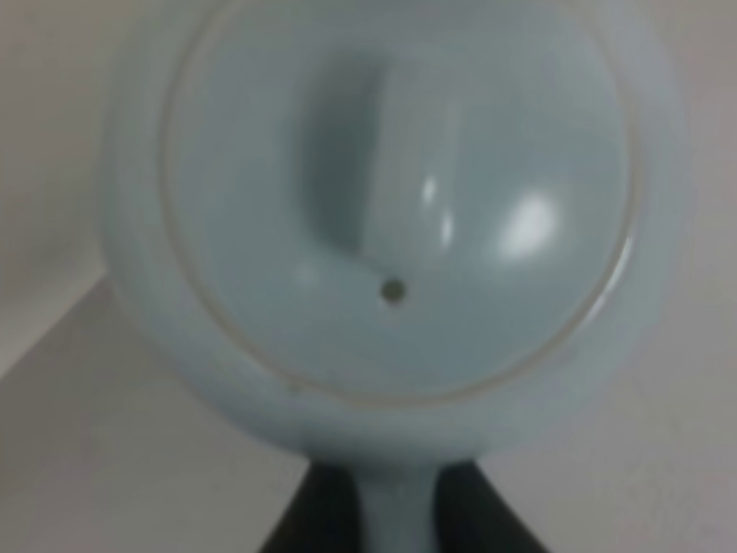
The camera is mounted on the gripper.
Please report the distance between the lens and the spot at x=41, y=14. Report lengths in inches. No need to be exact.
Depth: 7 in.
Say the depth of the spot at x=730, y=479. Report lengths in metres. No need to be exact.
About 0.30 m from the camera.
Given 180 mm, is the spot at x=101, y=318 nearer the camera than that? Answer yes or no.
no
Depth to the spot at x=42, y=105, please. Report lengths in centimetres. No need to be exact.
20 cm or so.
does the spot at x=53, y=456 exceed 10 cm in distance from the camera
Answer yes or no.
yes
